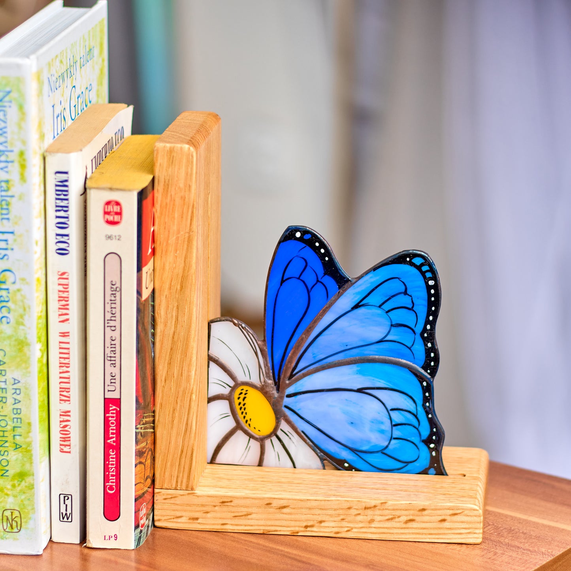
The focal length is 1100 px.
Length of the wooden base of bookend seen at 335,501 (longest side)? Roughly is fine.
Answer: 15 cm
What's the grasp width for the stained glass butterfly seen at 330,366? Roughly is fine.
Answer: 11 cm
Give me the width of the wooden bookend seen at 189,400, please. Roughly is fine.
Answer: 15 cm
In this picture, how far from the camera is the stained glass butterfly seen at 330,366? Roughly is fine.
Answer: 52 cm
